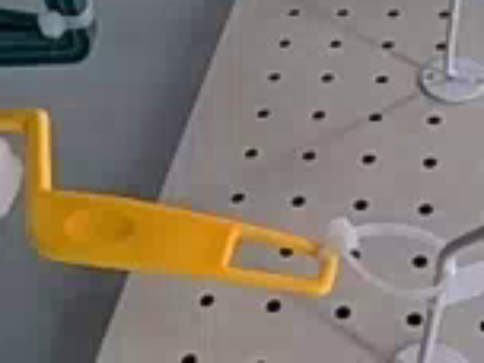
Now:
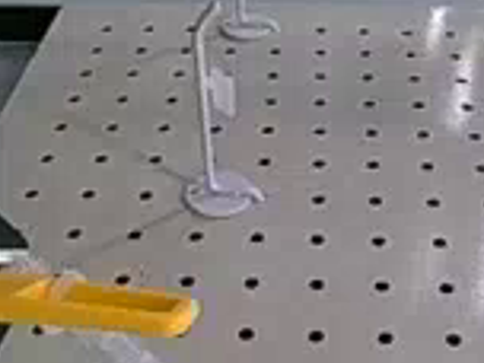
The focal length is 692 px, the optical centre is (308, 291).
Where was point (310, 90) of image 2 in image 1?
out of view
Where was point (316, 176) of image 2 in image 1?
out of view
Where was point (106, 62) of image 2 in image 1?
out of view
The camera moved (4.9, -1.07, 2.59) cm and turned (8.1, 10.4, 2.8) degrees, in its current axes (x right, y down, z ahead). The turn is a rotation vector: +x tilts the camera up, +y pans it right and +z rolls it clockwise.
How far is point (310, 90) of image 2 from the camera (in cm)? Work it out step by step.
Same point in image 1: out of view, so can't triangulate
Depth by eye ≈ 41.2 cm
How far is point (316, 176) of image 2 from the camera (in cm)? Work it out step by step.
Same point in image 1: out of view, so can't triangulate
Depth by eye ≈ 35.8 cm
